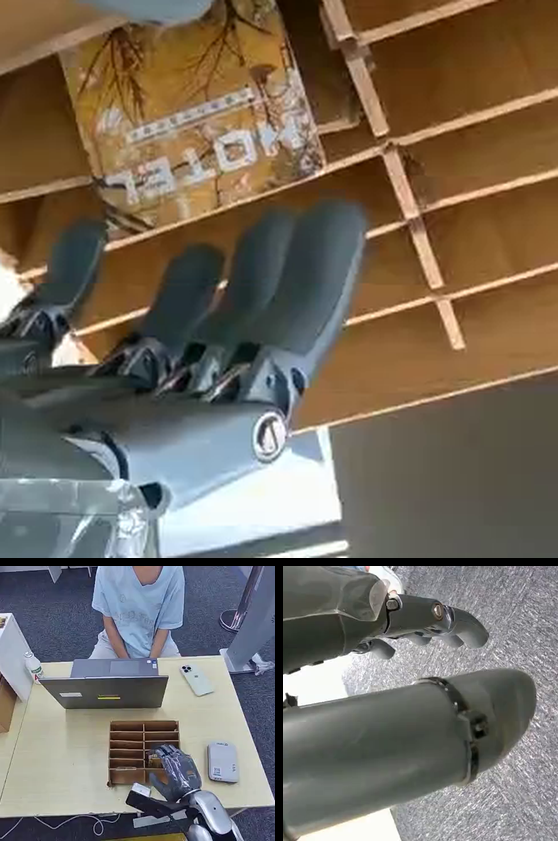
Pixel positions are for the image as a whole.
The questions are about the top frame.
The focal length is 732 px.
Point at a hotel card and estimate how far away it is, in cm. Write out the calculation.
Pixel: (192, 103)
Endpoints: (85, 147), (297, 70)
Span in the image = sqrt((297 - 85)^2 + (147 - 70)^2) = 226 px
Physical span: about 5.1 cm
Depth = focal length * physical span / span in the image = 732 * 5.1 / 226 = 16.5 cm
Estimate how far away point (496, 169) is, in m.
0.176
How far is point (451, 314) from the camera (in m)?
0.196
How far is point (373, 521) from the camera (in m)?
0.285
